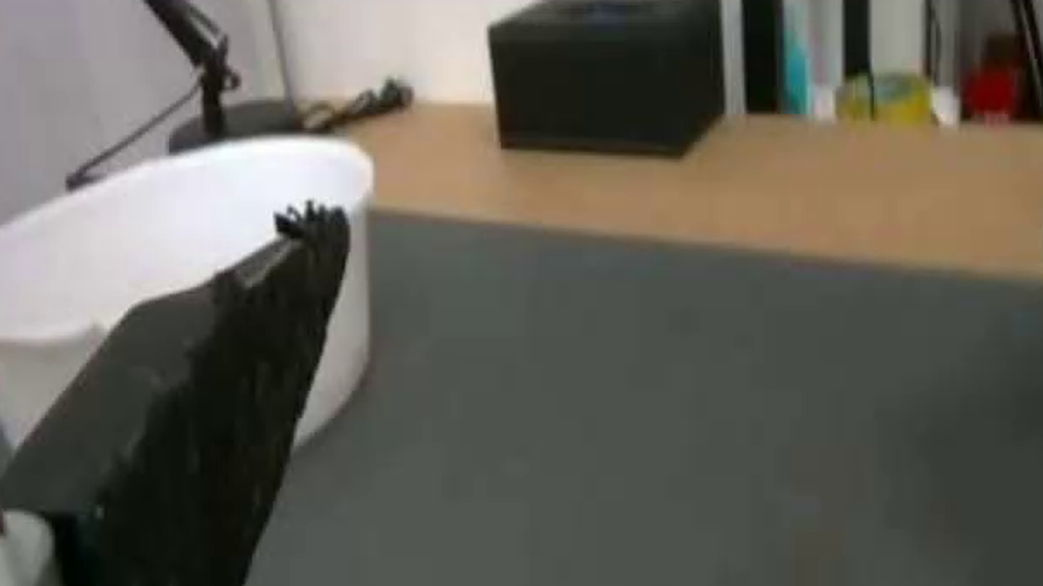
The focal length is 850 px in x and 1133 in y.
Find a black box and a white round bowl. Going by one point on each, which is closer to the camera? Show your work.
Black box: pixel (593, 71), depth: about 79.4 cm
White round bowl: pixel (35, 296), depth: about 50.8 cm
Depths: 50.8 < 79.4
Answer: white round bowl
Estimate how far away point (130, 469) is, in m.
0.079
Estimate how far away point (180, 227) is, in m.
0.582
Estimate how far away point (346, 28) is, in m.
1.085
